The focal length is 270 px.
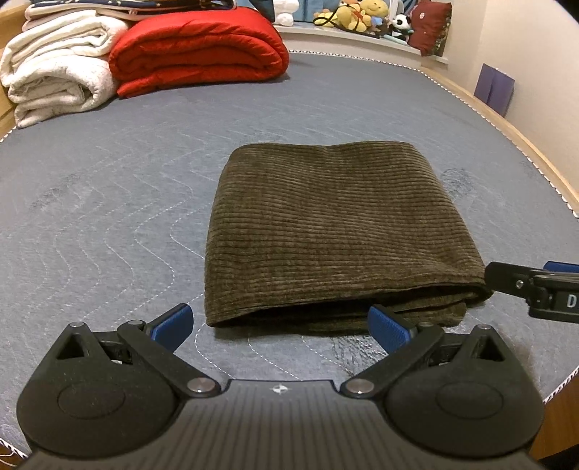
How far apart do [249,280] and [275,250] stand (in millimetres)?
37

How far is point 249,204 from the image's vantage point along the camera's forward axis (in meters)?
0.267

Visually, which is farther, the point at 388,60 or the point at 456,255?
the point at 388,60

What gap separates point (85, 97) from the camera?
616 mm

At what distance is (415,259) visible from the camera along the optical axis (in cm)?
25.6

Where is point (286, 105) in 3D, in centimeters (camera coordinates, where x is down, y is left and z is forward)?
(-34.5, -0.7, 62.1)

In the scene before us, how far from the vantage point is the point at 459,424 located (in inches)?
1.55

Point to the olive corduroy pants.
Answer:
(336,231)

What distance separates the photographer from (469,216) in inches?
15.07

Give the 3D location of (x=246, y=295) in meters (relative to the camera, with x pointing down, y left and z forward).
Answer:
(0.042, 0.029, 0.211)

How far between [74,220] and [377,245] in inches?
17.12

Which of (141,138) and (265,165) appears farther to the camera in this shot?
(141,138)

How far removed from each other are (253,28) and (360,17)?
912 mm

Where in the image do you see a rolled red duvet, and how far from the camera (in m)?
(195, 47), 0.603 m

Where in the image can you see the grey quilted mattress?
(108, 202)

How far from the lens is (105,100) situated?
66.0 cm

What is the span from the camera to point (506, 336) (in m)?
0.240

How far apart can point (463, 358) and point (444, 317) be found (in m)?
0.222

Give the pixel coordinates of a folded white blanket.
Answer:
[58, 72]

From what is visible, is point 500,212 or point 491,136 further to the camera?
point 491,136

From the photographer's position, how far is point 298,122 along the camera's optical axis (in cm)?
55.0
